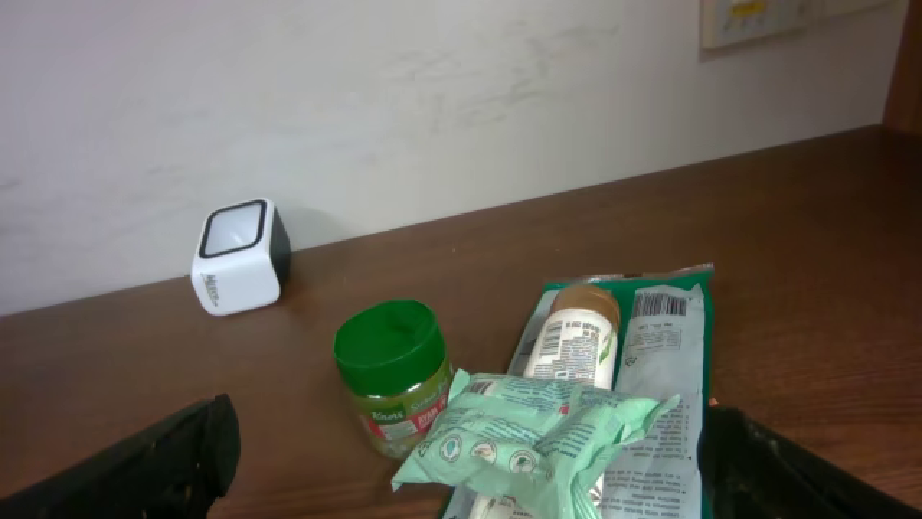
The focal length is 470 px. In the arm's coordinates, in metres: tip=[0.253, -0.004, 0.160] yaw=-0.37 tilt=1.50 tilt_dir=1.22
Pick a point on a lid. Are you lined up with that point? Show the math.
Lid: pixel (389, 343)
Where the gripper would land if lowered straight down: below the picture
Error right in the picture ~ -0.062 m
Error up in the picture ~ 0.148 m
Picture right, in the arm's axes = (cos(yaw), sin(yaw)) = (cos(-0.37), sin(-0.37)) = (0.932, -0.362)
Picture up, in the arm's axes = (-sin(yaw), cos(yaw)) = (0.362, 0.932)
Move = error right * picture right + error up * picture up = -0.062 * (0.932, -0.362) + 0.148 * (0.362, 0.932) = (-0.004, 0.160) m
Target = tip + move = (0.253, -0.004) + (-0.004, 0.160) = (0.249, 0.156) m
Length of the move = sqrt((-0.004)**2 + 0.160**2) = 0.160 m
Lined up (within 0.02 m)? 0.160 >= 0.02, so no
